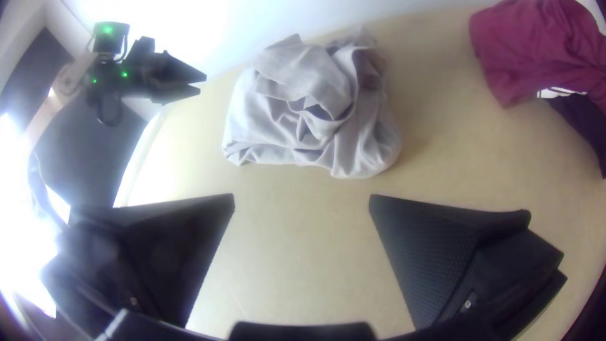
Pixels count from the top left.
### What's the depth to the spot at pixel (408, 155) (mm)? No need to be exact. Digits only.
216

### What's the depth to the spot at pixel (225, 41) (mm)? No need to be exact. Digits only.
624

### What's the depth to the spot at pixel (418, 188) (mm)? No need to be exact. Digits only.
192

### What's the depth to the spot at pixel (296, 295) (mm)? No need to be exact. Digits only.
192

